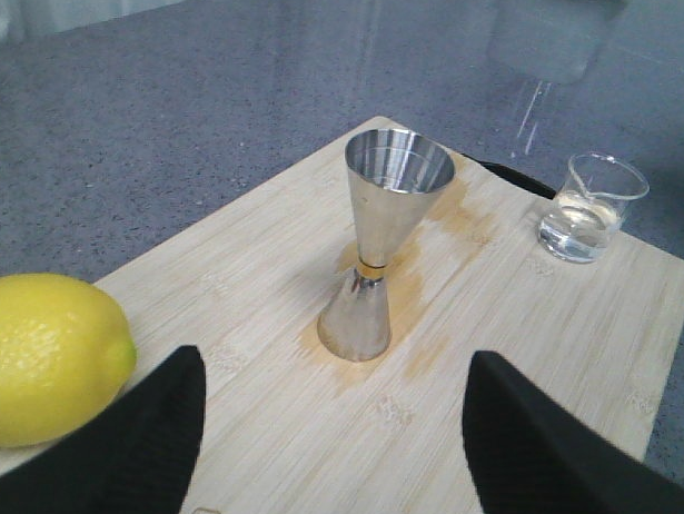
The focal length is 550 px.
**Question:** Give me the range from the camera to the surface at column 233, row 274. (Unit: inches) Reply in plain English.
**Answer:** The estimated depth of the surface at column 233, row 274 from the camera is 12.7 inches.

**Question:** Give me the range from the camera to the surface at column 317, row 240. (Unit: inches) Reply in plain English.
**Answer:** The estimated depth of the surface at column 317, row 240 from the camera is 13.9 inches.

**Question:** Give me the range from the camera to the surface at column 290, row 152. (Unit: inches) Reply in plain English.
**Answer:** The estimated depth of the surface at column 290, row 152 from the camera is 17.9 inches.

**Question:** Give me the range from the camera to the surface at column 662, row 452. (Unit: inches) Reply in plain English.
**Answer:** The estimated depth of the surface at column 662, row 452 from the camera is 11.4 inches.

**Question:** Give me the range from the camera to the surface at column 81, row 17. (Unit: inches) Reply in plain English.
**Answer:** The estimated depth of the surface at column 81, row 17 from the camera is 22.9 inches.

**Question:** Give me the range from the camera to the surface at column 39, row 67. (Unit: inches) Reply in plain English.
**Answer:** The estimated depth of the surface at column 39, row 67 from the camera is 19.3 inches.

